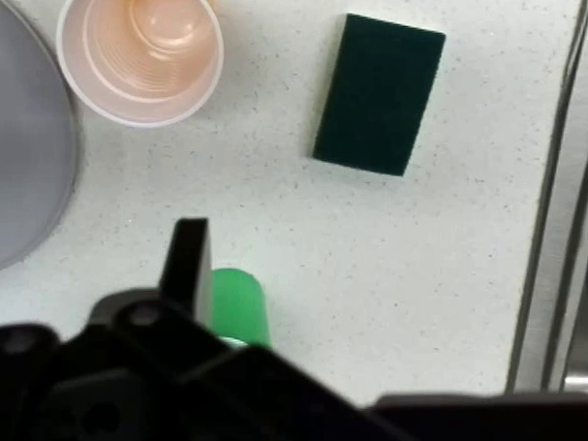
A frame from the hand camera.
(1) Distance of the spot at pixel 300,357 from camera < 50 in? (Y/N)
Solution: Y
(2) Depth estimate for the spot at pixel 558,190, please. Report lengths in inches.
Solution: 21.6
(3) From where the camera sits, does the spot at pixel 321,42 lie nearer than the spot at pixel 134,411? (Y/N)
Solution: N
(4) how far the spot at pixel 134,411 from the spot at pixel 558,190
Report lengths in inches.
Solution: 19.6
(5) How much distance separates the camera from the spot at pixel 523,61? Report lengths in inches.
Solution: 19.9
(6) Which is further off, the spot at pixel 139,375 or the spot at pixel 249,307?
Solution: spot at pixel 249,307
